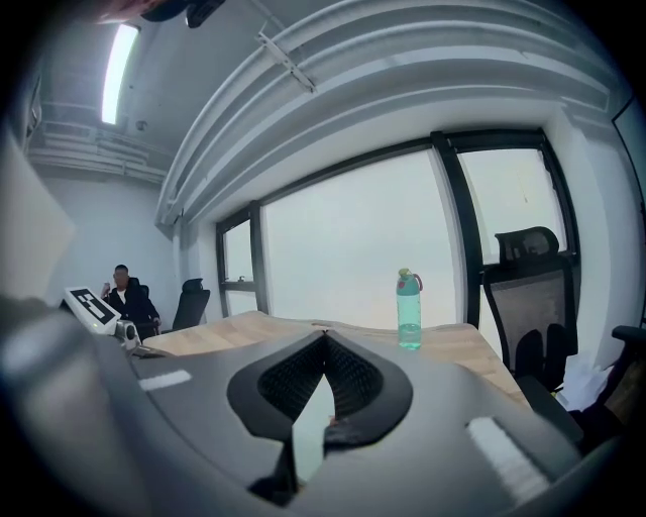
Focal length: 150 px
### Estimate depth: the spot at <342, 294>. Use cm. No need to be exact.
I'd estimate 106 cm.

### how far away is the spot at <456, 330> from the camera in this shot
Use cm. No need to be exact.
About 44 cm from the camera.

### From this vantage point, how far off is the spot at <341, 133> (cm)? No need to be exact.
72 cm or so.

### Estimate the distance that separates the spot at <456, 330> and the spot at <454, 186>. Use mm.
Close to 727 mm.

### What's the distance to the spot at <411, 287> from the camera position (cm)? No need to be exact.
It's 43 cm away.

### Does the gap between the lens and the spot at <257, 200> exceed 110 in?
no

